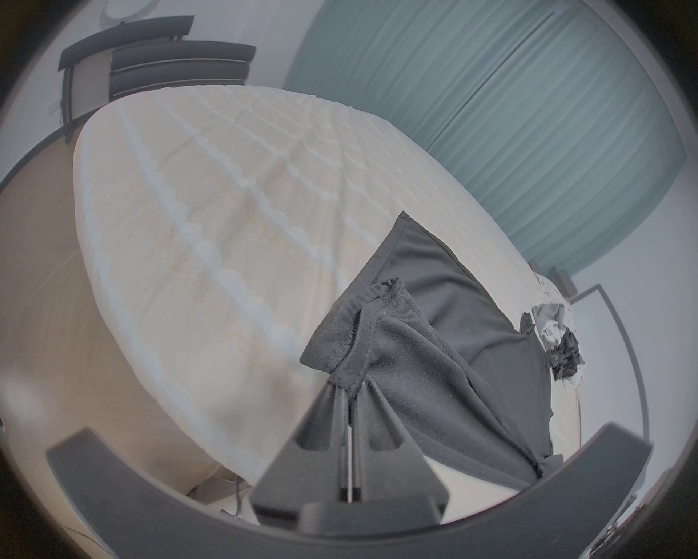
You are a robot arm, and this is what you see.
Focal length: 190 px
- Which is the far one, the point at (x=321, y=123) or the point at (x=366, y=235)?
- The point at (x=321, y=123) lies farther out.
- In this image, which is closer: the point at (x=429, y=122) or the point at (x=360, y=184)?
- The point at (x=360, y=184) is nearer.
- Calculate the distance from the point at (x=366, y=235) to the point at (x=429, y=122). Report lengths in m.
- Straight line: 1.531 meters.
- How far away from the viewer does the point at (x=226, y=260) sit in m?
- Maybe 0.127 meters.
- Can you tell how far the point at (x=174, y=264) is from the camera in m?
- Depth: 0.104 meters.
